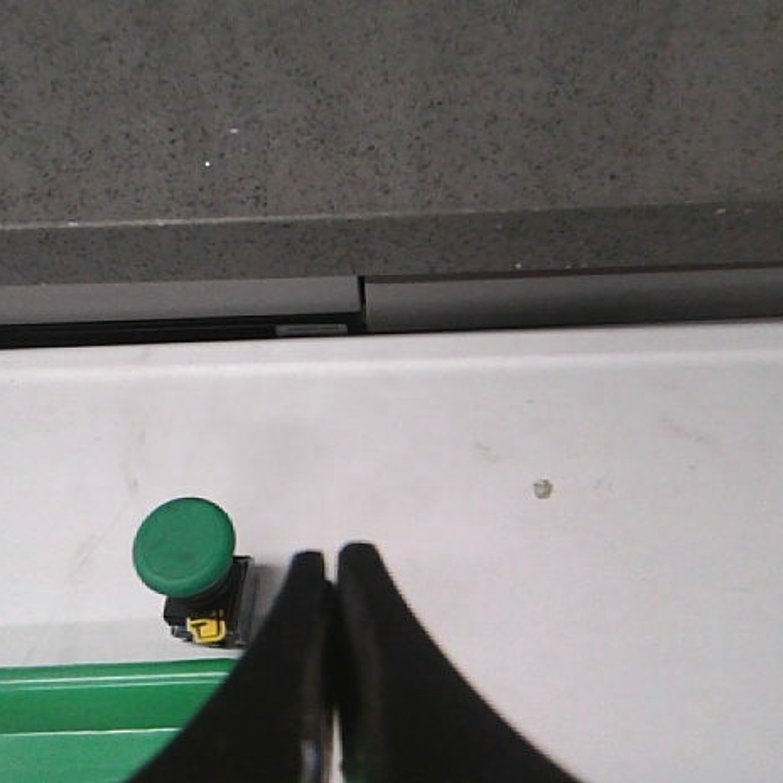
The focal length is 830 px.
<question>What's the fingertip-to-target distance if the target is the green button at (186,540)? Roughly is fine.</question>
<answer>~8 inches</answer>
